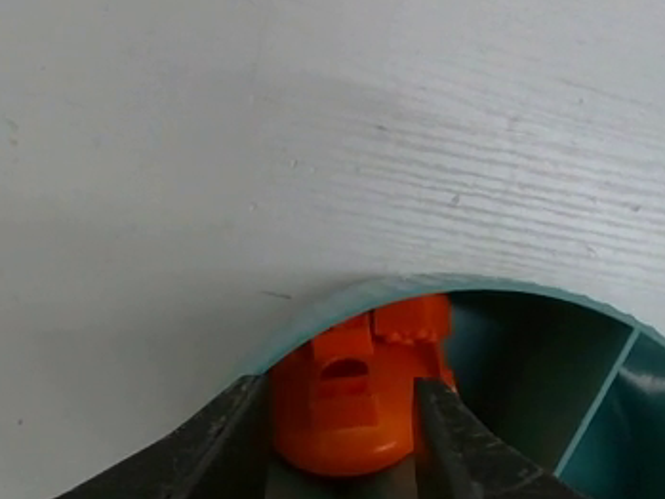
Tell me the distance from the viewpoint to the orange-red brick at 362,376. (in m) Round it. Tell me briefly.
0.19 metres.
How far is the spot at pixel 473,336 from me, looking through this camera? (in m) Round it. Tell me briefly.
Somewhere near 0.23 metres.
Is the gap between the camera and the spot at pixel 595,273 smaller than 0.4 metres? (Y/N)
Y.
What is the Euclidean distance between the spot at pixel 223,330 and the orange-red brick at 362,376? (in m) Round it. Tell me briefly.
~0.08 metres
Tell me the distance from the viewpoint to the spot at pixel 221,170. (in m) Round it. Tell me briefly.
Around 0.25 metres.
